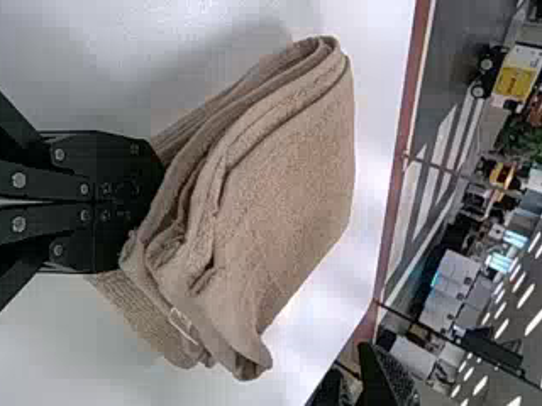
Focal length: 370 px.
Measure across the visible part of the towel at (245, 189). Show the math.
Physical span ≈ 24.6 cm
Edge pixels: (160, 350), (326, 38)
Apparent span = √((326 - 160)² + (350 - 38)²) = 353 px
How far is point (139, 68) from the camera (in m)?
0.219
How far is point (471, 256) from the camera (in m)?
6.765
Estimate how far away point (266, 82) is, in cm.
22.6
